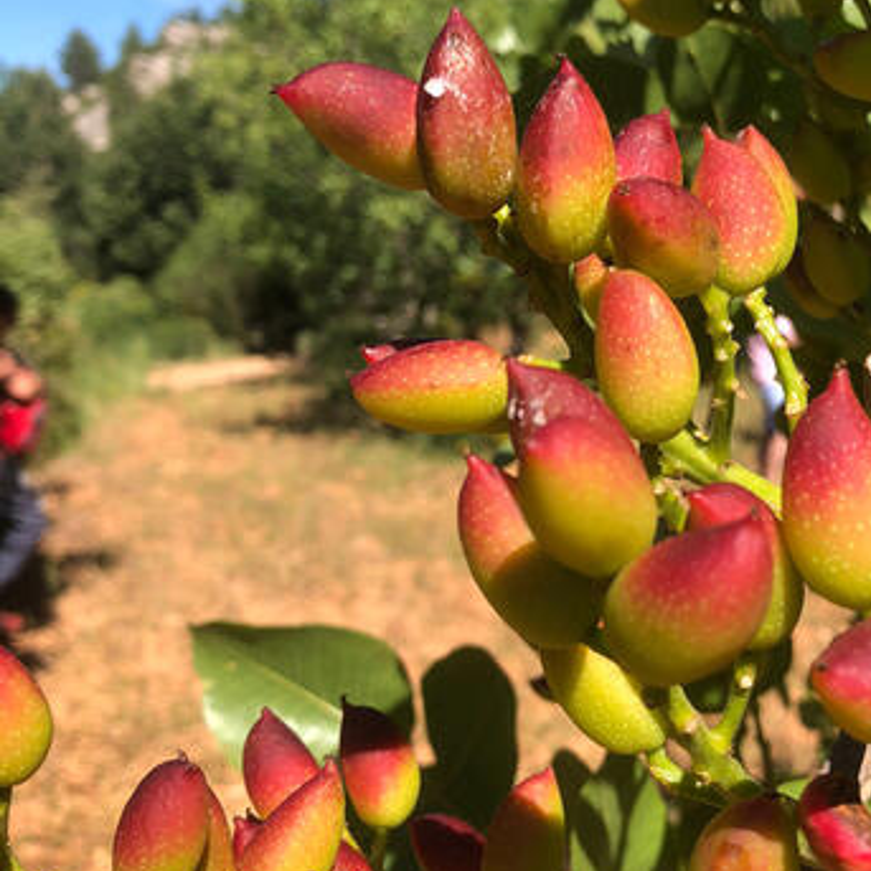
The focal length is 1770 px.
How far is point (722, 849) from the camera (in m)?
0.169
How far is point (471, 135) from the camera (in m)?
0.173
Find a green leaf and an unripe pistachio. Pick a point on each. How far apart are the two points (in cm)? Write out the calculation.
Green leaf: at (295, 679), depth ≈ 26.6 cm
Unripe pistachio: at (841, 501), depth ≈ 16.2 cm
Gap across the image ≈ 7.6 cm
Depth gap = 26.6 - 16.2 = 10.4 cm
Straight-line distance = √(gap across the image² + depth gap²) = √(7.6² + 10.4²) = 12.9 cm
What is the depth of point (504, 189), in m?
0.177
